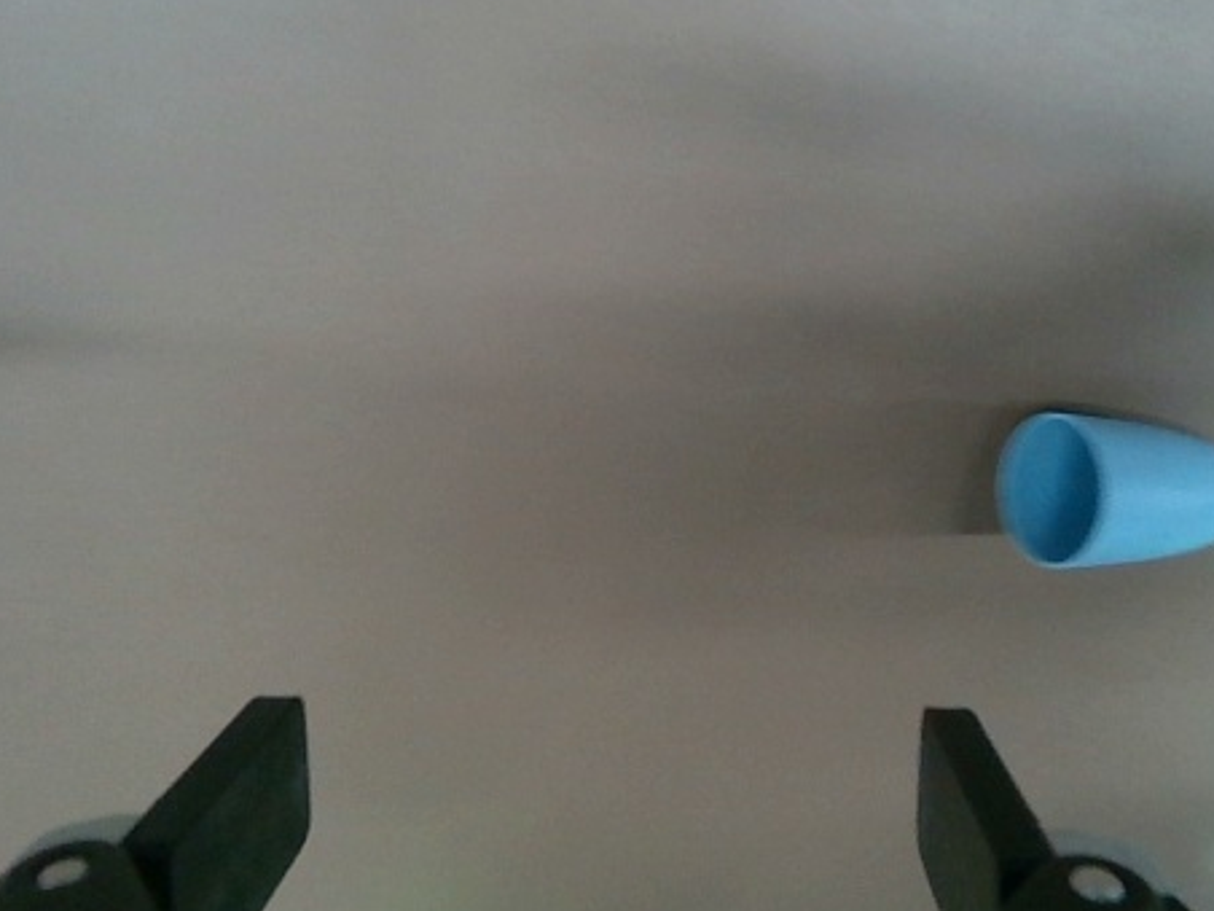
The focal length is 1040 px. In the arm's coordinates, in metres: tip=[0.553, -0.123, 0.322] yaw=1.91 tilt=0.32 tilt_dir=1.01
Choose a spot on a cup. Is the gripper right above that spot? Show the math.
Cup: pixel (1118, 490)
Where the gripper would land: (507, 279)
Offset right in the picture ≈ 0.272 m
Offset up in the picture ≈ -0.103 m
Picture right, in the arm's axes = (cos(yaw), sin(yaw)) = (cos(1.91), sin(1.91)) = (-0.333, 0.943)
Picture up, in the arm's axes = (-sin(yaw), cos(yaw)) = (-0.943, -0.333)
Move = offset right × picture right + offset up × picture up = 0.272 × (-0.333, 0.943) + (-0.103) × (-0.943, -0.333) = (0.007, 0.291) m
Goal = tip + move = (0.553, -0.123) + (0.007, 0.291) = (0.560, 0.168) m
Length of the move = √(0.007² + 0.291²) = 0.291 m
Lined up (within 0.02 m)? 0.291 ≥ 0.02, so no
